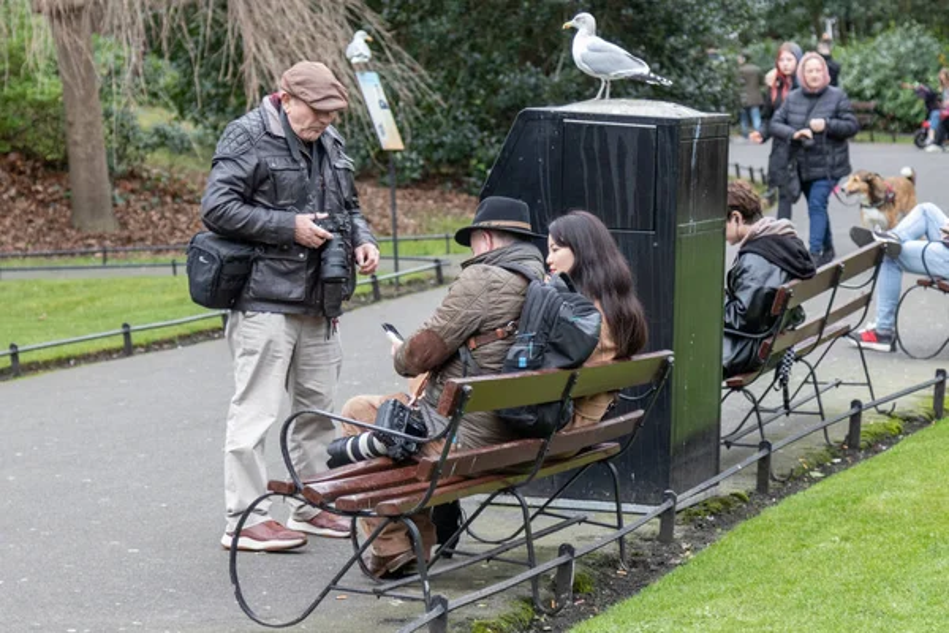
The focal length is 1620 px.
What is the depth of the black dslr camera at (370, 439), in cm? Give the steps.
Edge pixels: (330, 442), (427, 433)
True span ≈ 35.9 cm
Span in pixels = √((427 - 330)² + (442 - 433)²) = 97 px
Depth = focal length · true span / span in pixels = 1620 · 35.9 / 97 = 599.6 cm
